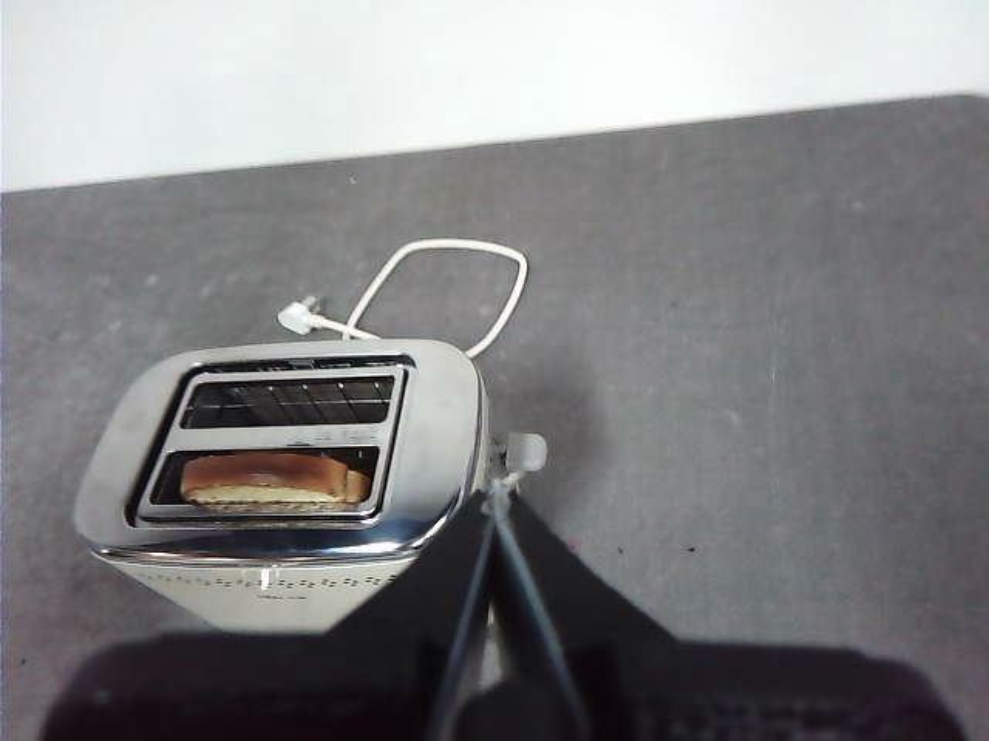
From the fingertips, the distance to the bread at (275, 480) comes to 26.4 cm.
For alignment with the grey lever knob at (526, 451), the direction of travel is right.
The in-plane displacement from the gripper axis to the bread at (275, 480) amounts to 12.0 cm to the left and 11.5 cm down.
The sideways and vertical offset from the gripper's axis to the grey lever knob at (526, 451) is 1.3 cm to the right and 13.8 cm down.
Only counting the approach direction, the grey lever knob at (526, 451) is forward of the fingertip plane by 27.9 cm.
